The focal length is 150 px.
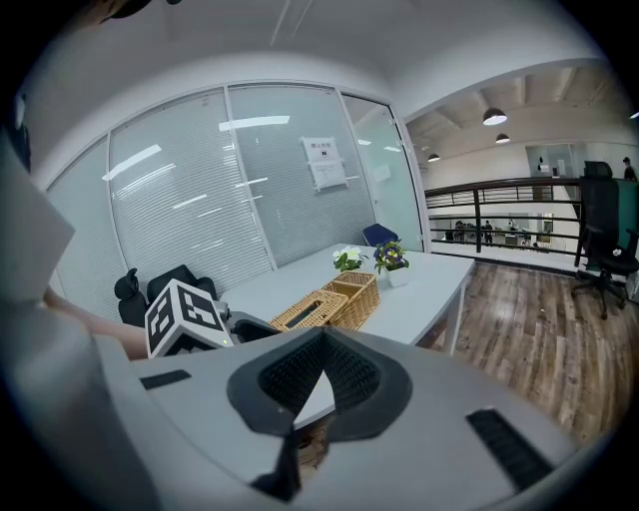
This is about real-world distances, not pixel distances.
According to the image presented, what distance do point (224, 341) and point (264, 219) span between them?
105.3cm

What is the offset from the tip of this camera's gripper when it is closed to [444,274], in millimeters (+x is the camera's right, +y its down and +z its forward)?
(413, 15, 313)

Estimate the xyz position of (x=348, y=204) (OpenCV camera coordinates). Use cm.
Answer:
(24.6, -47.2, 135.6)

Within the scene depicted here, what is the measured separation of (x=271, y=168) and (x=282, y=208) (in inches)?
12.81

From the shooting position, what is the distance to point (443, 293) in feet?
1.144

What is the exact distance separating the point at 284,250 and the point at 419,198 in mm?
1989

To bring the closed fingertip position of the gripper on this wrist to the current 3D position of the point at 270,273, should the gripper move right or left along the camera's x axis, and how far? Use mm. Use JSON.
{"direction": "left", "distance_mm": 370}

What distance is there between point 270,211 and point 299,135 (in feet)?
2.353

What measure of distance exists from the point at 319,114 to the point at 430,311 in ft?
5.614

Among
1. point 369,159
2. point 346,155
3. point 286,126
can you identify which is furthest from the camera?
point 369,159

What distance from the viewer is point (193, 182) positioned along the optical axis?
0.796 meters

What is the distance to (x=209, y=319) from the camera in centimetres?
12.8

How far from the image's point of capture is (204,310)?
133 millimetres

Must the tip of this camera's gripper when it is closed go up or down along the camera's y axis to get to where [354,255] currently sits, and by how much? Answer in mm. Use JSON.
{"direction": "up", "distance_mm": 48}

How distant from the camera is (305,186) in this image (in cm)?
116.0

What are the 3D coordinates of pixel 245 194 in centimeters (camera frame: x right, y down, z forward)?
(-55.3, -43.3, 96.9)

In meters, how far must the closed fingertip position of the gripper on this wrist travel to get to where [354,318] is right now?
0.272

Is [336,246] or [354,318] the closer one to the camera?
[354,318]

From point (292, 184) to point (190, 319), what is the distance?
3.899 ft

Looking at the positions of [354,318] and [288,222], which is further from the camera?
[288,222]

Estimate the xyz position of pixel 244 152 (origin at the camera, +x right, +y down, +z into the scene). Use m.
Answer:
(-0.584, -0.764, 0.925)

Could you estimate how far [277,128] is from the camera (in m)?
0.996

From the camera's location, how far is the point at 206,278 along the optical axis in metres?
0.864

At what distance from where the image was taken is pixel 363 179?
1404 mm

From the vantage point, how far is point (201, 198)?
2.750 ft

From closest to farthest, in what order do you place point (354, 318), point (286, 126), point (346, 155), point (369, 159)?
point (354, 318), point (286, 126), point (346, 155), point (369, 159)
